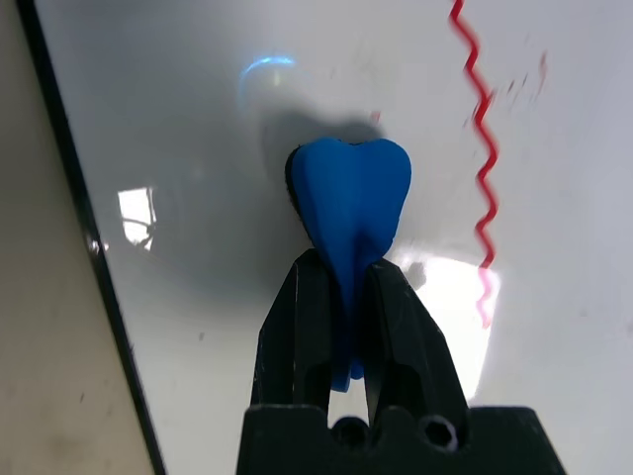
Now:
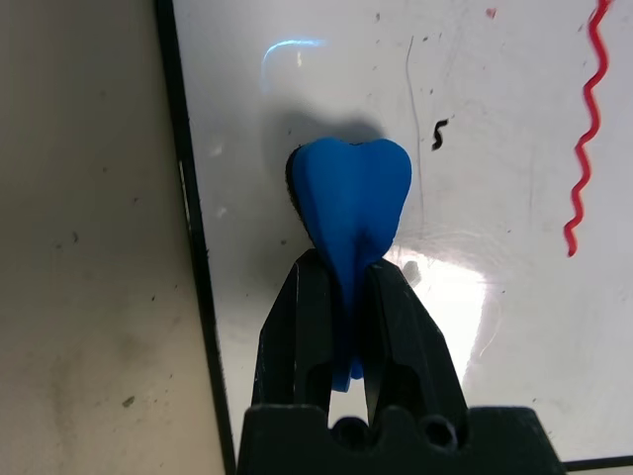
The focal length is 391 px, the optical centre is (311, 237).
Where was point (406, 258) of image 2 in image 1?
hidden
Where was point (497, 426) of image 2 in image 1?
on the gripper
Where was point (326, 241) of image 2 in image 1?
on the gripper
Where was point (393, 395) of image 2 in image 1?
on the gripper
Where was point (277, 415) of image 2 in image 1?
on the gripper
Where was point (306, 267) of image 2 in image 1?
on the gripper
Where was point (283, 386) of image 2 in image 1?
on the gripper
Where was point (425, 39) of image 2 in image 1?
hidden
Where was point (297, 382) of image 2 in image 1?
on the gripper
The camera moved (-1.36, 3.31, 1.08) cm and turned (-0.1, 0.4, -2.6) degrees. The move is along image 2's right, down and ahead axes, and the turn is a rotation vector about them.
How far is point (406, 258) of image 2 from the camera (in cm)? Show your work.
In image 1: hidden, so can't triangulate
Depth by eye ≈ 14.2 cm
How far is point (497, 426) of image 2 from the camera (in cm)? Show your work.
In image 1: it moves with the camera, so can't triangulate
Depth by eye ≈ 6.5 cm
